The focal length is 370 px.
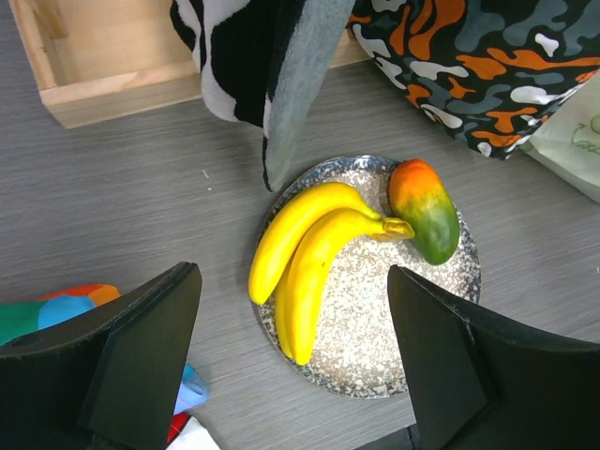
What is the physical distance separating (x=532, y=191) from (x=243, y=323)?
1.411 ft

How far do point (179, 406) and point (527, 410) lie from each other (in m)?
0.331

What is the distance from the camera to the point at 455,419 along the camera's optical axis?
0.086 m

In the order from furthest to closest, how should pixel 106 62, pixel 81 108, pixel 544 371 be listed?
pixel 106 62 > pixel 81 108 > pixel 544 371

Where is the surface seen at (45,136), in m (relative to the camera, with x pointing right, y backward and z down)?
(-0.261, -0.371, -0.092)

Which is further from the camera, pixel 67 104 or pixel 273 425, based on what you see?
pixel 273 425

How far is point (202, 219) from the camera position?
39.6cm

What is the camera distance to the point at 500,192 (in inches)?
19.51

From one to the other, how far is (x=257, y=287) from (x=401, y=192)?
0.188 m

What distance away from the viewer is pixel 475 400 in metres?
0.077

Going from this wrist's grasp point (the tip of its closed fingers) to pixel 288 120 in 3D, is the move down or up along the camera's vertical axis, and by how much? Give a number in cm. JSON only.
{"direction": "up", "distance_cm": 8.3}

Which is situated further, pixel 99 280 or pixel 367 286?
pixel 367 286

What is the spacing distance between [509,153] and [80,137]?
476 millimetres

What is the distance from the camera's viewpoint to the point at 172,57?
0.410m

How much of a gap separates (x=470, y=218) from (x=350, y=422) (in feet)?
0.954

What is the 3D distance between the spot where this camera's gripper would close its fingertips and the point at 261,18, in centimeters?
16.1

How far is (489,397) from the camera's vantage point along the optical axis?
0.071 m

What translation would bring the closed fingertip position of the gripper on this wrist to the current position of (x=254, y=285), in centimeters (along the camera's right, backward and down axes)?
(-4.0, -19.7, 3.7)

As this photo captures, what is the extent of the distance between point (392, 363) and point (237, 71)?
339 mm

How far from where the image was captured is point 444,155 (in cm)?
48.4

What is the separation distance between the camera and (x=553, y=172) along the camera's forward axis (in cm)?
52.3

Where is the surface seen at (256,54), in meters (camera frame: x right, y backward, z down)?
(-0.031, -0.253, -0.119)

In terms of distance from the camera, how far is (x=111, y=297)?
1.140 ft

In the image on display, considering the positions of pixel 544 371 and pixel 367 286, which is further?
pixel 367 286

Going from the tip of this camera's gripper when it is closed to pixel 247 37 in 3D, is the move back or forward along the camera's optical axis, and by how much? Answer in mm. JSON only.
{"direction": "forward", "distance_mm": 91}

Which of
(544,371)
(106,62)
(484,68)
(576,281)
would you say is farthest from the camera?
(576,281)

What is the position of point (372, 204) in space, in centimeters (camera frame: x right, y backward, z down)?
(8.5, -43.8, -2.6)
